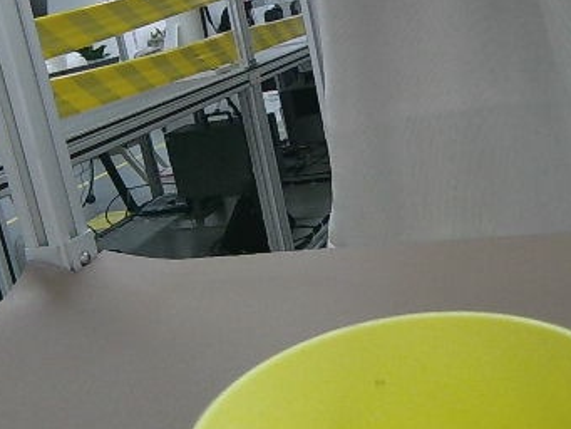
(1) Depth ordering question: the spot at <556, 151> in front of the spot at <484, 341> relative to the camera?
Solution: no
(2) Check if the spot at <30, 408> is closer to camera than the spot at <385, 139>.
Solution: yes
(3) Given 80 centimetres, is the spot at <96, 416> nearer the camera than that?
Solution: yes
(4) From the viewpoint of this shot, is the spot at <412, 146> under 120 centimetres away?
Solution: yes
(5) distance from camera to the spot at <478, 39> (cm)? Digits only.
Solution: 62.3
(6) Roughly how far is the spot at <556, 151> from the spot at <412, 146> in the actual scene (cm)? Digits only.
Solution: 12.1
